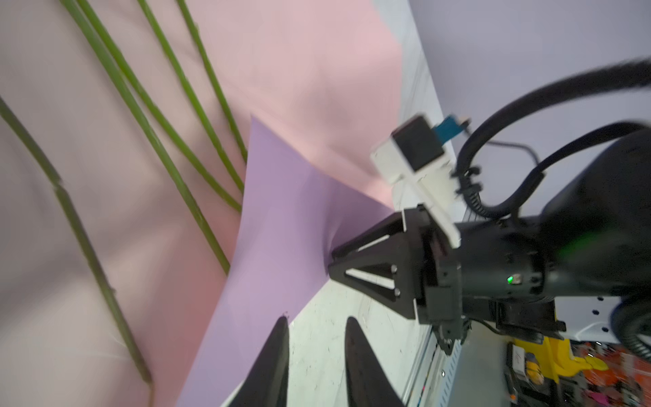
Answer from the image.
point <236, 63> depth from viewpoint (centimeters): 19.3
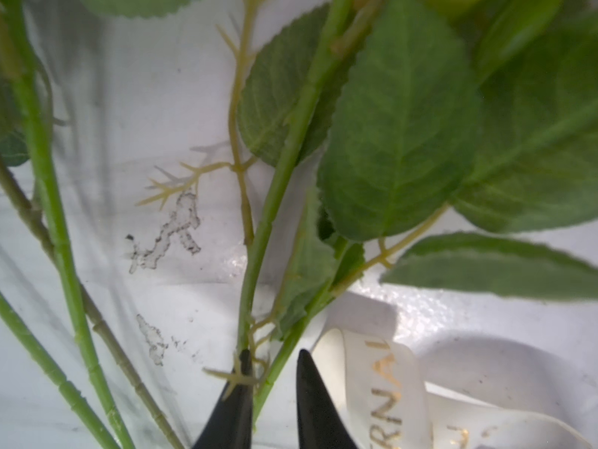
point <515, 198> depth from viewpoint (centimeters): 6.0
